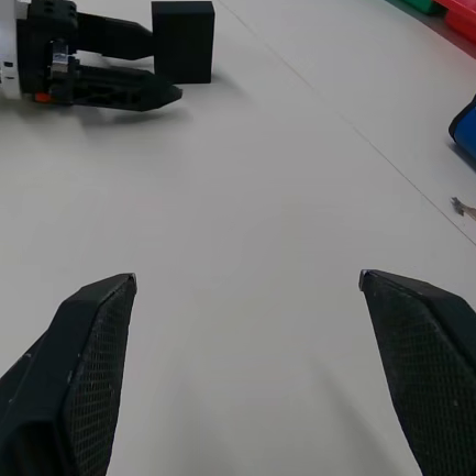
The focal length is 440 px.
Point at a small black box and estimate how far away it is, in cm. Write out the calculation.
Location: (183, 24)
Opposite edges: (154, 42), (212, 42)
Apparent size = 212 - 154 = 58 px
Actual size ≈ 4.2 cm
Distance = focal length × actual size / apparent size = 440 × 4.2 / 58 = 31.9 cm
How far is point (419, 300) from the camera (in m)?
0.077
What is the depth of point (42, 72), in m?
0.270
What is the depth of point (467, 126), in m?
0.278
